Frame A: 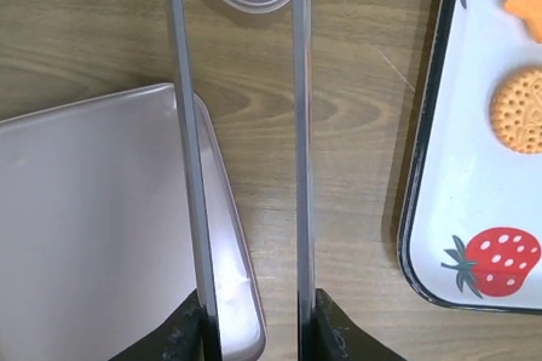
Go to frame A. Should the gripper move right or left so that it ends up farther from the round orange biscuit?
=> Left.
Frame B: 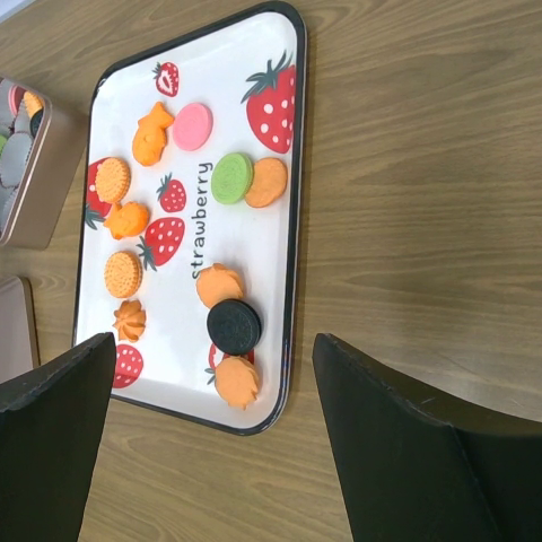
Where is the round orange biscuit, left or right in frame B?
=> Left.
